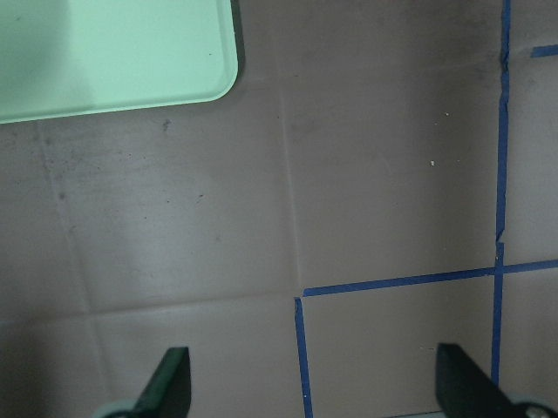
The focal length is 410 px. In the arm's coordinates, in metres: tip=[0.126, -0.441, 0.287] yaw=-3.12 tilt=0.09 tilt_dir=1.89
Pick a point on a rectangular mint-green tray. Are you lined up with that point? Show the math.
Rectangular mint-green tray: at (78, 57)
Spot straight below the gripper: (286, 213)
Error right in the image ≈ -0.198 m
Error up in the image ≈ 0.165 m
Image right, in the arm's axes = (cos(yaw), sin(yaw)) = (cos(-3.12), sin(-3.12)) = (-1.000, -0.022)
Image up, in the arm's axes = (-sin(yaw), cos(yaw)) = (0.022, -1.000)
Move = error right × image right + error up × image up = -0.198 × (-1.000, -0.022) + 0.165 × (0.022, -1.000) = (0.202, -0.161) m
Target = tip + move = (0.126, -0.441) + (0.202, -0.161) = (0.328, -0.602) m
Distance to move = √(0.202² + (-0.161)²) = 0.258 m
Lined up (within 0.02 m)? 0.258 ≥ 0.02, so no
